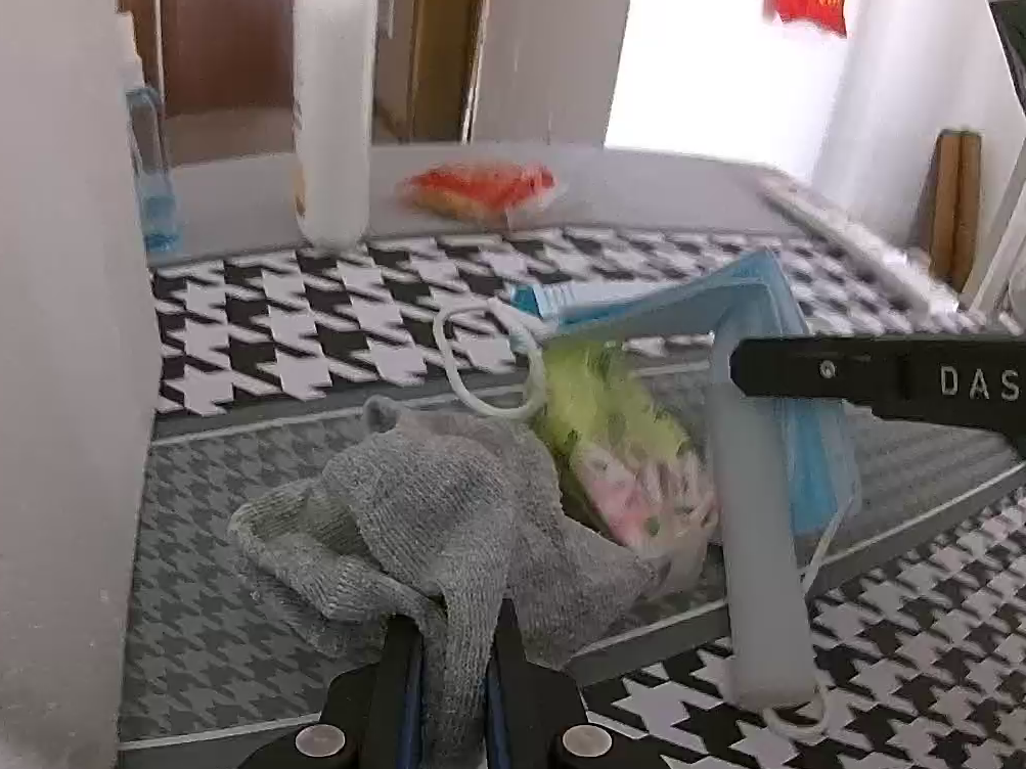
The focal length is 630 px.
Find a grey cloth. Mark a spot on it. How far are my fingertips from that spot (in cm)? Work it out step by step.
Where the fingertips would meet: at (448, 618), depth ≈ 13.1 cm
Grey cloth: at (431, 522), depth ≈ 11.3 cm
Ahead = object depth − fingertip depth = 11.3 − 13.1 = -1.8 cm
Right of the fingertips ≈ -0.3 cm
Down from the fingertips ≈ -2.3 cm
Total distance = √(ahead² + right² + down²) = √((-1.8)² + (-0.3)² + (-2.3)²) = 2.9 cm
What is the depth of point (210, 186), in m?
0.359
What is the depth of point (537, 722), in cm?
8.1
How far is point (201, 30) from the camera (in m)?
2.737
